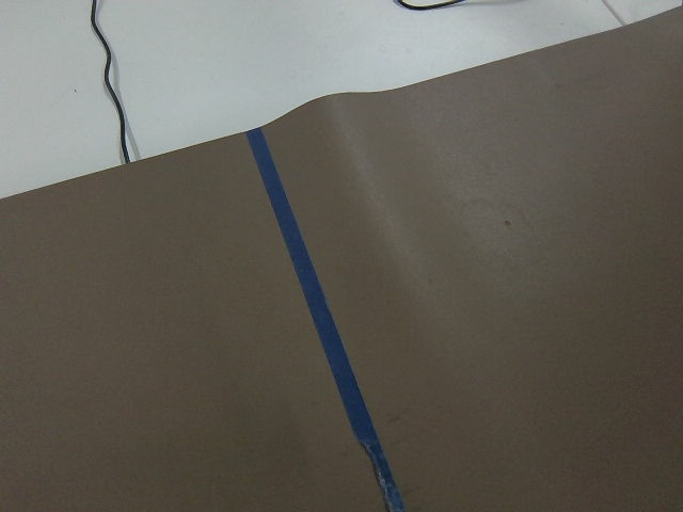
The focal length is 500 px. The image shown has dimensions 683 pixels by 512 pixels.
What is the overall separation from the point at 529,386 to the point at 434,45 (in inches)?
14.50

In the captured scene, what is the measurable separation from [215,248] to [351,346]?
0.313ft

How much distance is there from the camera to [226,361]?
255 mm

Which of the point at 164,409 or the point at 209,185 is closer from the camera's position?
the point at 164,409

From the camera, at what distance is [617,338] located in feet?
0.859

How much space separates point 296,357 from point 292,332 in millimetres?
14

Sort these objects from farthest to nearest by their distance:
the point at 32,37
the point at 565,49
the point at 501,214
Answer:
the point at 32,37, the point at 565,49, the point at 501,214

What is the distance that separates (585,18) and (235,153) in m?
0.420

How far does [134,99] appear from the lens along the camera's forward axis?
0.457 m

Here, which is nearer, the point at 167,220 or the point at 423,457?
the point at 423,457

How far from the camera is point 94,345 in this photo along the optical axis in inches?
10.14

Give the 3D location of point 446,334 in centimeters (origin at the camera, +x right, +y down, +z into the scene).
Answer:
(5.5, 4.0, 26.2)

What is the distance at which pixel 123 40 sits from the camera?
0.489 m

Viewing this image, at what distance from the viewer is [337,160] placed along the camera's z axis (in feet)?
0.999

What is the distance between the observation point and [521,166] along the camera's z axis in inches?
12.09

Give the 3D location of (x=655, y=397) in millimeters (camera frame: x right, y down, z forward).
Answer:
(158, 70, 249)

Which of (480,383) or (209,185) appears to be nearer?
(480,383)

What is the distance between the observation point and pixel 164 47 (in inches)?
19.13

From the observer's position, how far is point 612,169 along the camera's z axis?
0.307 meters

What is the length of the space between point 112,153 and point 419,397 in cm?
34.1

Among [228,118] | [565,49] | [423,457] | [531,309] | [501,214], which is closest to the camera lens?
[423,457]

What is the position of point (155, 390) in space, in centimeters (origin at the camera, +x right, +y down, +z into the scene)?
(-9.3, 6.6, 24.8)

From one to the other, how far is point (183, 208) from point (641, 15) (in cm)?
51.4
